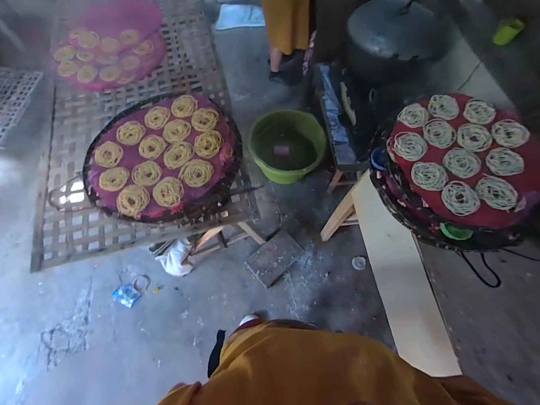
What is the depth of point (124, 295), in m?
1.381
